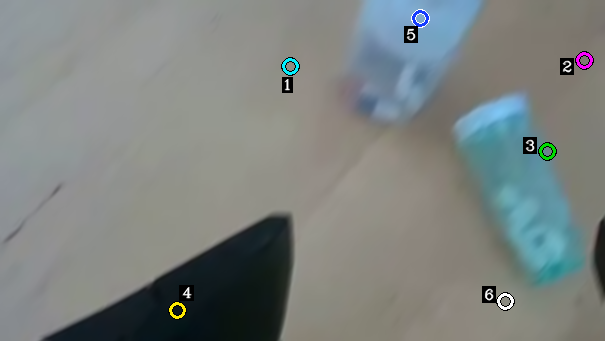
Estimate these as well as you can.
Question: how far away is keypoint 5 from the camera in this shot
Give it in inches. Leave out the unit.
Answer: 6.1

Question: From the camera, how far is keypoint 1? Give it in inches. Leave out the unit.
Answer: 8.4

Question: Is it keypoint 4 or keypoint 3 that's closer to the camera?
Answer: keypoint 4

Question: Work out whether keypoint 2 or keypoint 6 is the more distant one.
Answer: keypoint 2

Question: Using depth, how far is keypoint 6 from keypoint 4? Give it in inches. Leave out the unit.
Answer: 5.8

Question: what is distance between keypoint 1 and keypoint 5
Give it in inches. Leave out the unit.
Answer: 2.7

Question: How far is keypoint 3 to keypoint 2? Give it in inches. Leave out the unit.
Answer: 2.0

